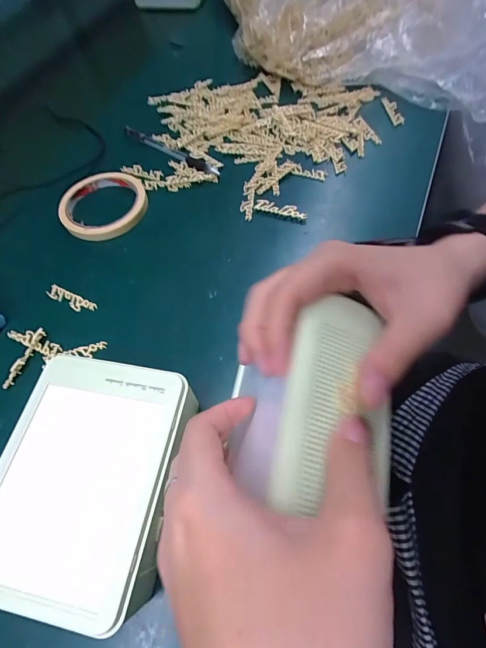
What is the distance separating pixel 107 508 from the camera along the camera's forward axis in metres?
0.20

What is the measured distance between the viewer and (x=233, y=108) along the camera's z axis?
0.45m

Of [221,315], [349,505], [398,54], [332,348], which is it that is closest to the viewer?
[349,505]

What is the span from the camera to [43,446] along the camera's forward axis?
0.727 feet

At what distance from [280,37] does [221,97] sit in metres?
0.11

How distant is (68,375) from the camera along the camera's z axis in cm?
23.4

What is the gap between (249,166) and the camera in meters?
0.40

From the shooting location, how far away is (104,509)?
0.20 metres

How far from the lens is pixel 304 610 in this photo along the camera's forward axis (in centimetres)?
8.9

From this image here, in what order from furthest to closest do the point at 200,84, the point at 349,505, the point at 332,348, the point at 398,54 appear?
the point at 200,84 → the point at 398,54 → the point at 332,348 → the point at 349,505

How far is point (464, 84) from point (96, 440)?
531 millimetres

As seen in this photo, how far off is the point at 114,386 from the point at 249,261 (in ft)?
0.58

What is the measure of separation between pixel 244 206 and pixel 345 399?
26.4cm

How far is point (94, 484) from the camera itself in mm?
208

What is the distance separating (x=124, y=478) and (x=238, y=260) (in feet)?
0.71

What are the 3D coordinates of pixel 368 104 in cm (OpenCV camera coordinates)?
(16.2, -28.4, 44.1)

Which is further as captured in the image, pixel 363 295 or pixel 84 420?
pixel 84 420

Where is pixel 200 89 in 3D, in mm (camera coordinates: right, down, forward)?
(-59, -327, 475)

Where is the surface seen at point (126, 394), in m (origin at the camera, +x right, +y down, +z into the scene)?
(-0.077, 0.046, 0.226)

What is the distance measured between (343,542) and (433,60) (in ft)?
1.80

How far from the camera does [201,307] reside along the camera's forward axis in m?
0.32

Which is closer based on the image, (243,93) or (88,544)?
(88,544)

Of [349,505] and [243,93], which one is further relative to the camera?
[243,93]
